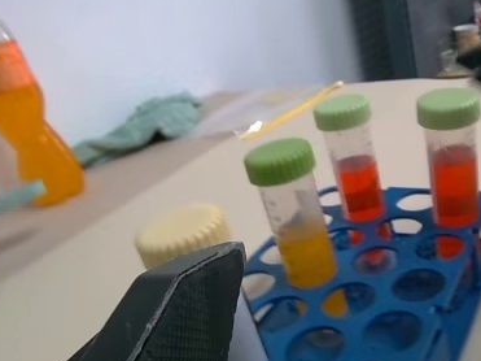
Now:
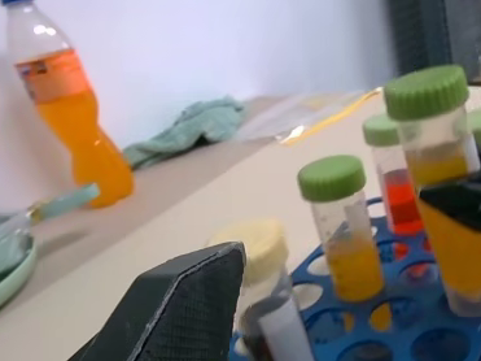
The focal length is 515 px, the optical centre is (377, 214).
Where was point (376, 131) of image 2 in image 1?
[327, 116]
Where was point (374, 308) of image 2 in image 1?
[326, 294]
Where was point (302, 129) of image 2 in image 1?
[261, 123]
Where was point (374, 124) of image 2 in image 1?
[325, 108]
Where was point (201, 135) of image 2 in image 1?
[157, 131]
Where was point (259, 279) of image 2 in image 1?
hidden
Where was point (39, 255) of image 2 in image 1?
out of view
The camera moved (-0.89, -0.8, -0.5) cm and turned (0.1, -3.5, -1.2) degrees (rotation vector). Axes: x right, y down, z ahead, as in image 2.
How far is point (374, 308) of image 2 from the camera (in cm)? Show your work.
In image 1: (326, 294)
Lens distortion: small
Corrected for the turn = (326, 294) rotated by (-0.1, 3.5, 1.2) degrees = (356, 294)
Shift in x = 356 - 374 = -18 px
Pixels from centre = 356 - 377 = -21 px
Depth = (focal length * move right - pixels from centre * move ahead) / shift = (515 * (-0.89) - (-21) * (-0.5)) / (-18) = (-458.35 - 10.5) / (-18) = -468.85 / (-18) = 26.0 cm
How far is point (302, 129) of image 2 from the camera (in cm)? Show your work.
In image 1: (261, 123)
Lens distortion: small
Corrected for the turn = (261, 123) rotated by (-0.1, 3.5, 1.2) degrees = (296, 123)
Shift in x = 296 - 302 = -6 px, too small to triangulate
Depth by eye ≈ 72.9 cm
